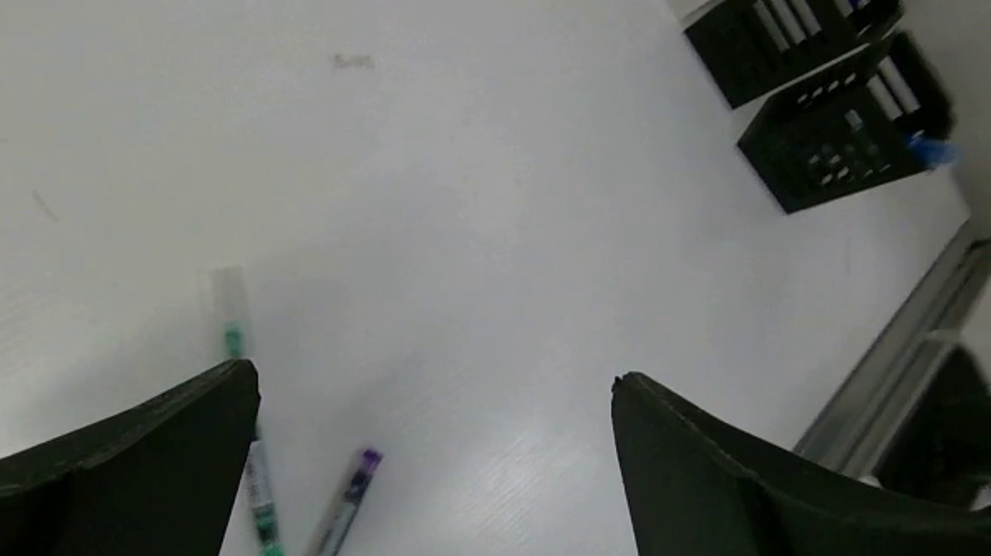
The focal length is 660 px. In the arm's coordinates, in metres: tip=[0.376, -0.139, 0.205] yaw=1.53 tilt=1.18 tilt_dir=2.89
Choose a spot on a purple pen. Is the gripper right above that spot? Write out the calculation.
Purple pen: at (370, 460)
Where the gripper would land: (265, 426)
Error right in the image ≈ 0.053 m
Error up in the image ≈ -0.016 m
Image right, in the arm's axes = (cos(yaw), sin(yaw)) = (cos(1.53), sin(1.53)) = (0.041, 0.999)
Image up, in the arm's axes = (-sin(yaw), cos(yaw)) = (-0.999, 0.041)
Move = error right * image right + error up * image up = 0.053 * (0.041, 0.999) + (-0.016) * (-0.999, 0.041) = (0.018, 0.052) m
New position = tip + move = (0.376, -0.139) + (0.018, 0.052) = (0.394, -0.087) m
Distance to move = sqrt(0.018^2 + 0.052^2) = 0.055 m
Lined up (within 0.02 m)? 0.055 >= 0.02, so no
